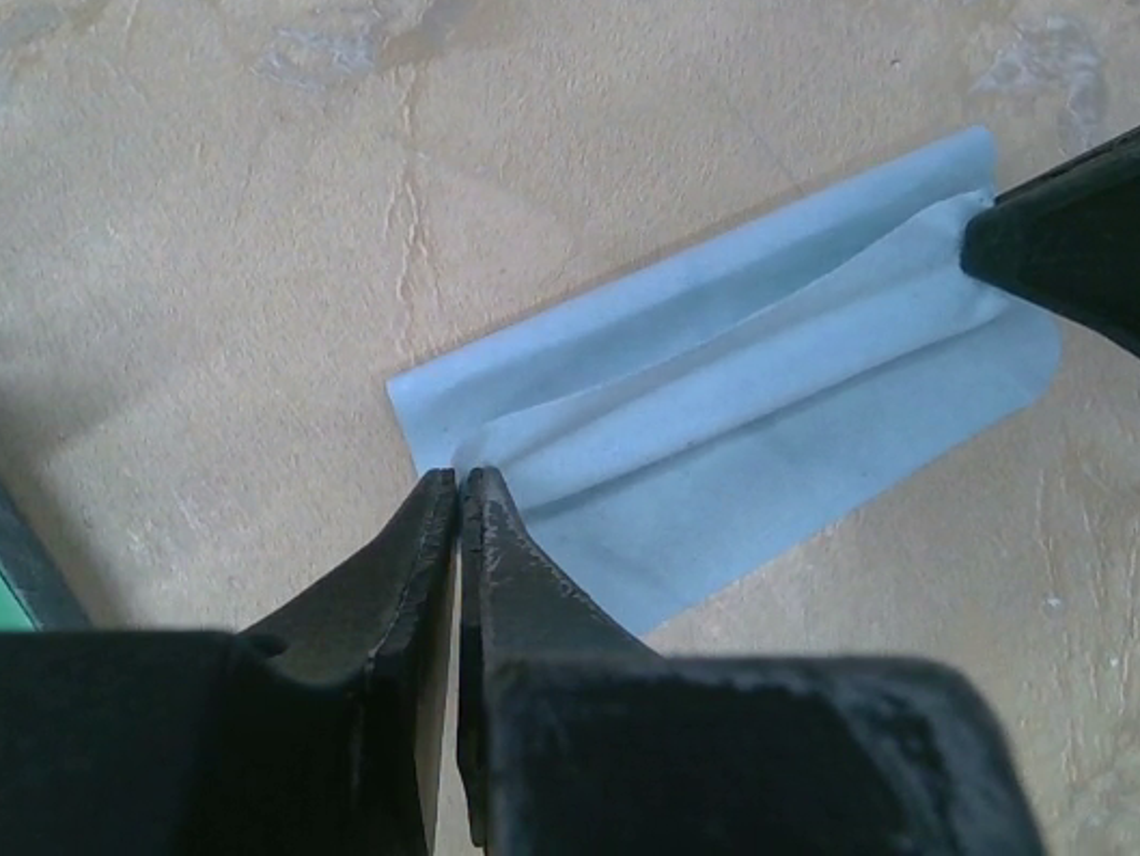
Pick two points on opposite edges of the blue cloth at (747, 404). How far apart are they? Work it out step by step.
True size ≈ 6.7 cm
Opposite edges: (681, 251), (805, 537)
Size in the image = √((805 - 681)² + (537 - 251)²) = 312 px
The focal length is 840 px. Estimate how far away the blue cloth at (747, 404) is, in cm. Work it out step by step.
Distance from the camera = focal length × true size / size in the image = 840 × 6.7 / 312 = 18.0 cm
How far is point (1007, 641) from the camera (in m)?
0.18
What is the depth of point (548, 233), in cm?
17.4
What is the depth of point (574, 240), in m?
0.17
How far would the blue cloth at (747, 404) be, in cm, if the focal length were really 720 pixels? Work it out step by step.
Distance from the camera = focal length × true size / size in the image = 720 × 6.7 / 312 = 15.5 cm
